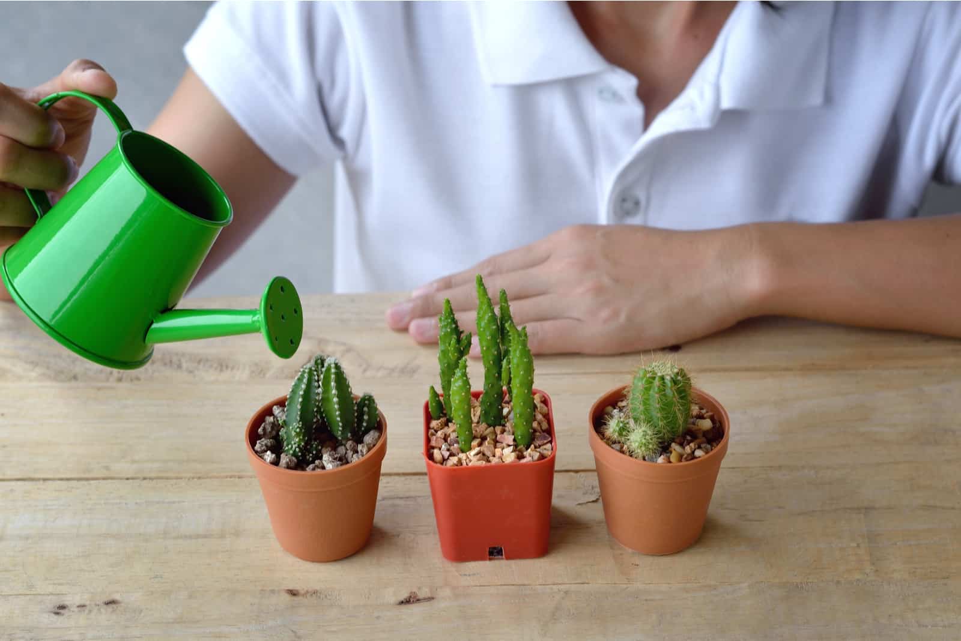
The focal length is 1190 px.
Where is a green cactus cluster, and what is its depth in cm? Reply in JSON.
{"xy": [497, 370], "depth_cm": 48.1}
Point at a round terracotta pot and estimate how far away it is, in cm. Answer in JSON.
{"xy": [656, 487], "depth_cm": 47.4}
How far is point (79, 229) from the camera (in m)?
0.458
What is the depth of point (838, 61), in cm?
70.8
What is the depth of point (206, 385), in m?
0.593
